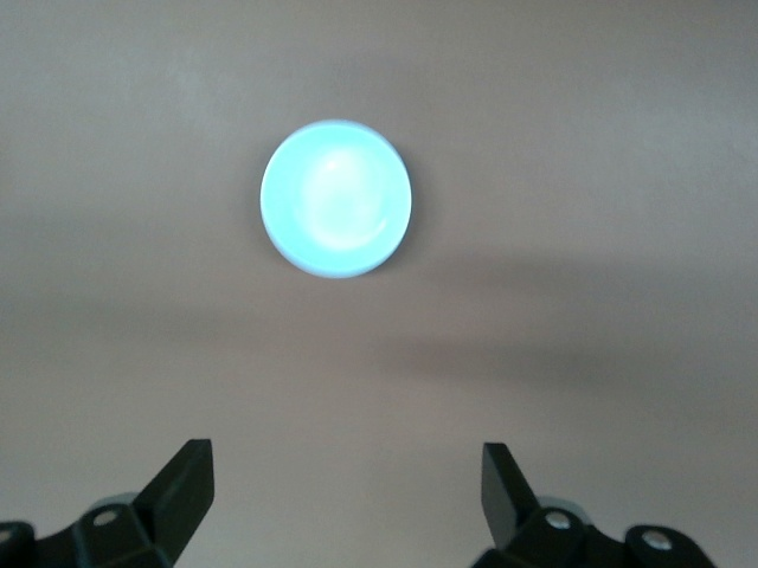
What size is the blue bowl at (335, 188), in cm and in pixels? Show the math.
Real span ≈ 12.8 cm
Edges: (335, 121), (335, 277)
Span in pixels = 277 - 121 = 156 px
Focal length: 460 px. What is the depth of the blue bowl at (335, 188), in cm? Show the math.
Depth = focal length × real span / span in pixels = 460 × 12.8 / 156 = 37.7 cm
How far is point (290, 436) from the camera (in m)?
0.456
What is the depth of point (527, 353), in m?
0.432
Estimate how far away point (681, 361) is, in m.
0.431
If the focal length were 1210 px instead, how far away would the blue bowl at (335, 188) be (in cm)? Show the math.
Depth = focal length × real span / span in pixels = 1210 × 12.8 / 156 = 99.3 cm
